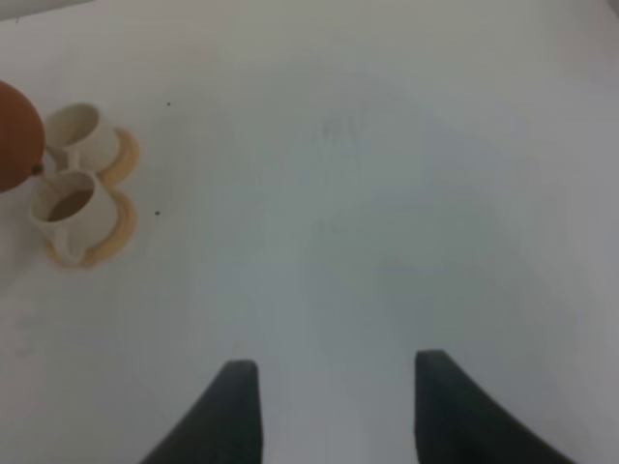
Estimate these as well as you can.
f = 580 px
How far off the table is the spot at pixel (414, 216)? Its height is 0.000m.
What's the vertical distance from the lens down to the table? The camera is at 0.369m.
